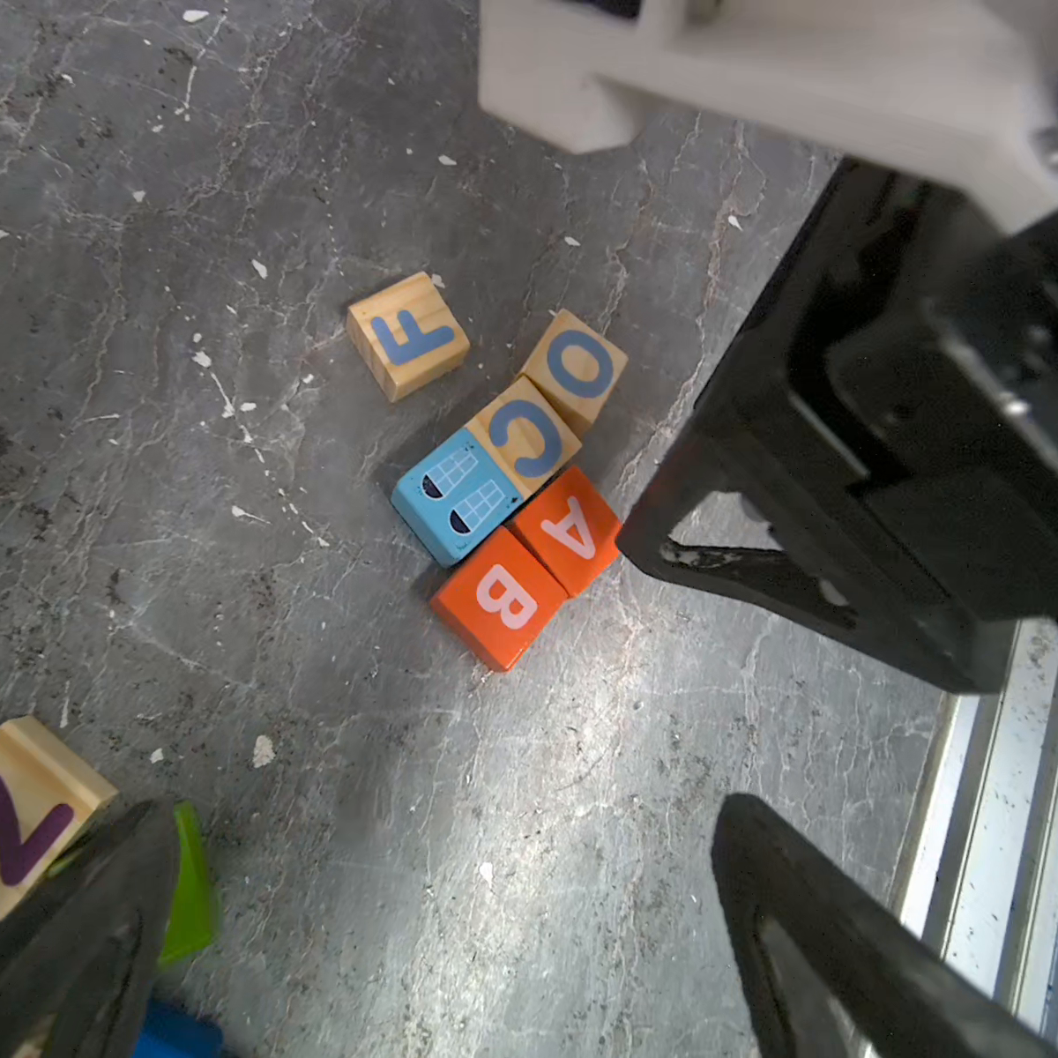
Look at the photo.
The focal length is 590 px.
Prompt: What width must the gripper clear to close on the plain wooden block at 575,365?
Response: roughly 2.9 cm

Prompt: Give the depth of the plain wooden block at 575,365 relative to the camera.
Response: roughly 20.1 cm

